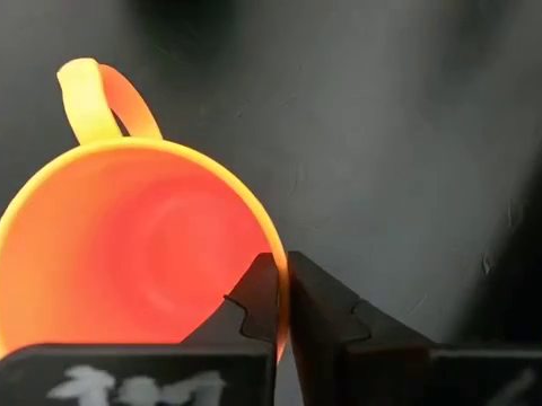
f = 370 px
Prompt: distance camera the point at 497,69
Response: 9.3 in

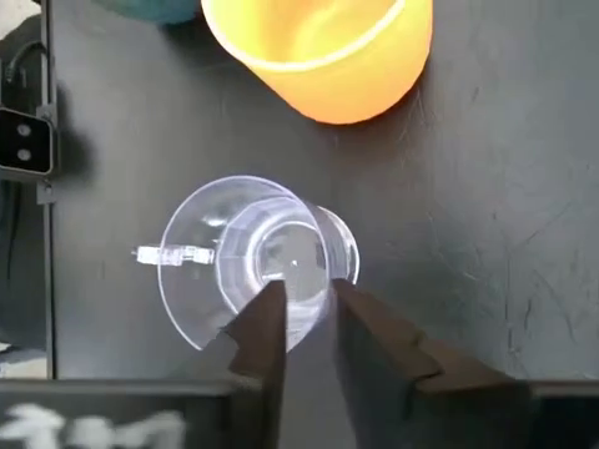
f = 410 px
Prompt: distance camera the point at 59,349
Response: 11.3 in

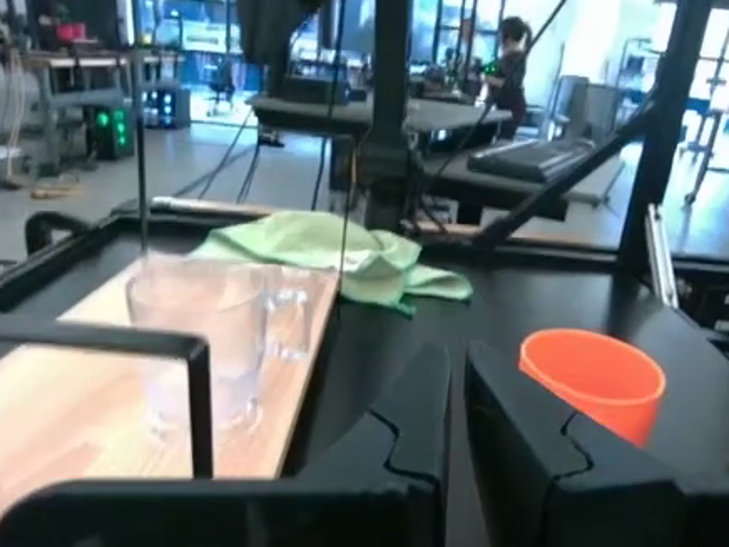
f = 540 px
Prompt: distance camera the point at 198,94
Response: 187.0 in

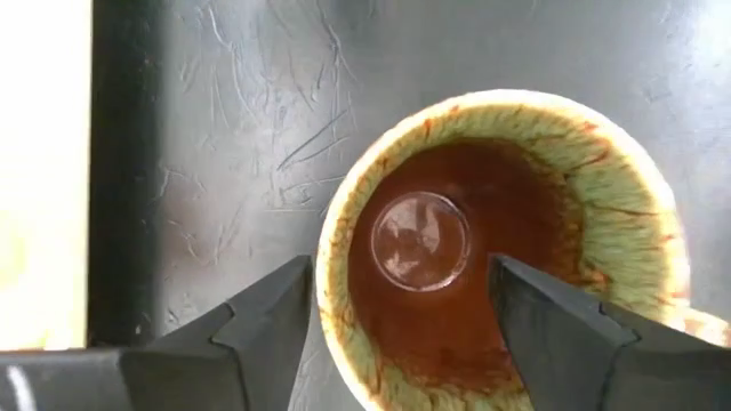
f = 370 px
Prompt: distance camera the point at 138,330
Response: 7.3 in

